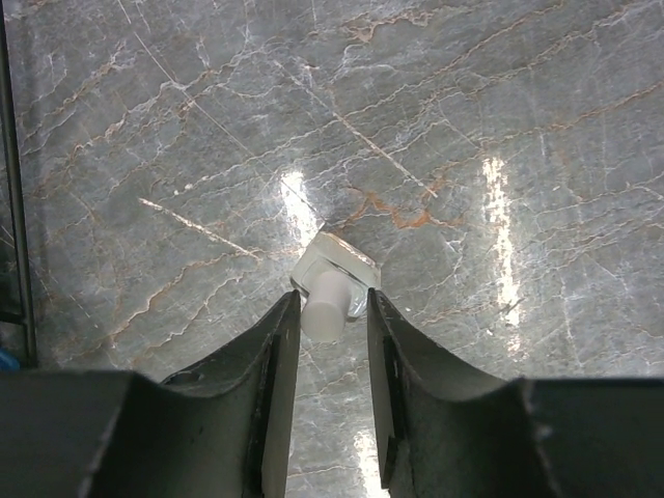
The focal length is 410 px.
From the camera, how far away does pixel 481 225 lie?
0.186m

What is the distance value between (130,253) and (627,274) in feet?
0.791

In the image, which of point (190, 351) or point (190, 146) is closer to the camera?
point (190, 146)

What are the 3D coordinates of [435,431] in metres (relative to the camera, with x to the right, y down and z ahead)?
(0.012, 0.022, 0.050)

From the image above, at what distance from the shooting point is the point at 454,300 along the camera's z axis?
0.647 ft

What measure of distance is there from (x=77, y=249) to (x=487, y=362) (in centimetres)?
21.9

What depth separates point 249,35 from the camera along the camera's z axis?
6.83 inches

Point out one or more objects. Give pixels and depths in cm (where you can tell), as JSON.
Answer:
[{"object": "small clear bottle", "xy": [337, 265]}, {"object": "white cap", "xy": [323, 307], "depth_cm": 14.0}]

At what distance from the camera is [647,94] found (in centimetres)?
16.5

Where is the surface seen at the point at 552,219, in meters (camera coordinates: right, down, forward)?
(0.097, -0.014, 0.182)

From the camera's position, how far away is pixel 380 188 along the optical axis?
0.186 metres

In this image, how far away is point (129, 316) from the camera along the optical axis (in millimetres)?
218

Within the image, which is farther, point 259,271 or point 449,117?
point 259,271

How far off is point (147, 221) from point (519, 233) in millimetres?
179

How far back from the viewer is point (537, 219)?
18.3 cm

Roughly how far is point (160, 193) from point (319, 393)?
13.2 centimetres

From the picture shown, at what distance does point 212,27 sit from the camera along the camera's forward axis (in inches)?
6.85
